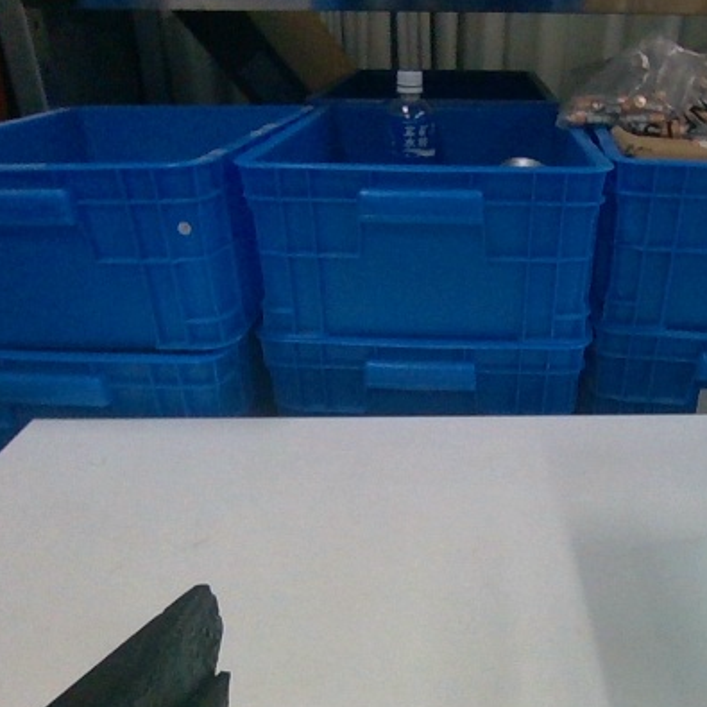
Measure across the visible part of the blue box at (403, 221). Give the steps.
Actual span ~ 29.0 cm
Edge pixels: (256, 220), (594, 223)
Span in pixels = sqrt((594 - 256)**2 + (223 - 220)**2) = 338 px
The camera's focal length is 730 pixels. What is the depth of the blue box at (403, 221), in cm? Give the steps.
Depth = focal length * actual span / span in pixels = 730 * 29.0 / 338 = 62.6 cm
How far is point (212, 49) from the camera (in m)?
1.32
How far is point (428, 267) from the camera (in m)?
0.64
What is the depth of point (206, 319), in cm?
62.4
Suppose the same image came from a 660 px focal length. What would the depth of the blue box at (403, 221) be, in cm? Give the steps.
Depth = focal length * actual span / span in pixels = 660 * 29.0 / 338 = 56.6 cm
